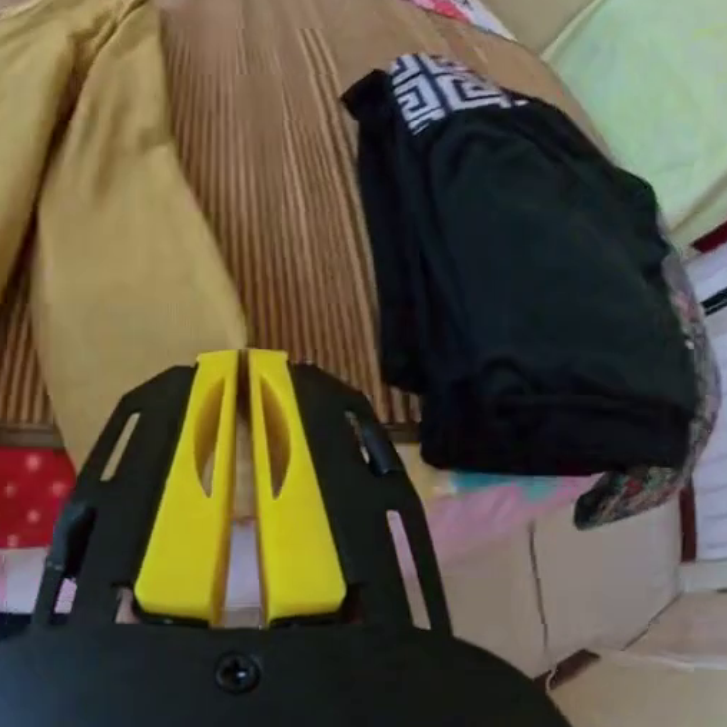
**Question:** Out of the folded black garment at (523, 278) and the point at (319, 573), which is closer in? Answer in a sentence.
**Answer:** The point at (319, 573) is closer to the camera.

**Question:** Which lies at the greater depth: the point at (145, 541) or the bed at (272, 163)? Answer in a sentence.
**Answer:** That's the bed at (272, 163).

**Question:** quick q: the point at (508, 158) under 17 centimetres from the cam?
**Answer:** nope

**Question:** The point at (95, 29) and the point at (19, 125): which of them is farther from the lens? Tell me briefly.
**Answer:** The point at (95, 29).

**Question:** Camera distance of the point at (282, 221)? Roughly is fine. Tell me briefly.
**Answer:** Close to 30 centimetres.

